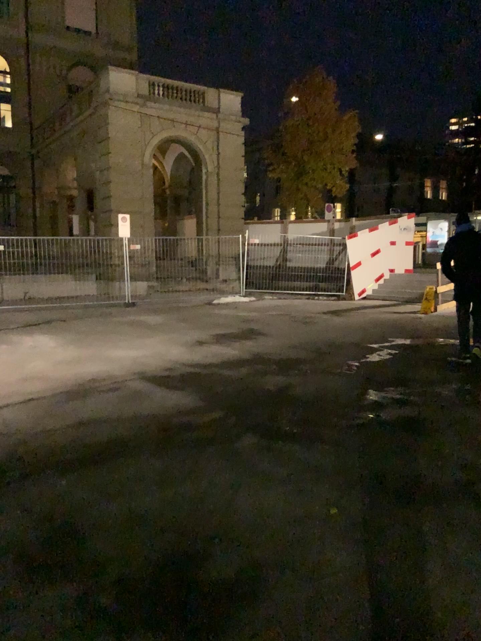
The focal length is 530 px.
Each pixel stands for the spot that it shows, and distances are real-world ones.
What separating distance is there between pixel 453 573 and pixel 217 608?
103 centimetres

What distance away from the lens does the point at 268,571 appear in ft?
7.77

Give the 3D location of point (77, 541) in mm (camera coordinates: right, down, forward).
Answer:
(-801, 1126, 2641)

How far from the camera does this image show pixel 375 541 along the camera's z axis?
2584 mm

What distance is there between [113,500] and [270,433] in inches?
57.0

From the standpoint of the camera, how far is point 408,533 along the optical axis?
2.64 metres

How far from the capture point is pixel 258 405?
4.81 meters

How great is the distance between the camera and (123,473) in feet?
11.3

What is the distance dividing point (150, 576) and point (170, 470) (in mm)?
1125

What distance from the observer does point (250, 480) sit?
10.8 feet

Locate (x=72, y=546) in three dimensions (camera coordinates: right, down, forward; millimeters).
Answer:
(-811, 1130, 2594)

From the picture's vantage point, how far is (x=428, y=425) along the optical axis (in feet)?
13.6

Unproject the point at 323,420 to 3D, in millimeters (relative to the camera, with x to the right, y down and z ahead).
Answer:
(687, 880, 4379)

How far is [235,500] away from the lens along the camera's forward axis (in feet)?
9.91

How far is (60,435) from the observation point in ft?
13.7
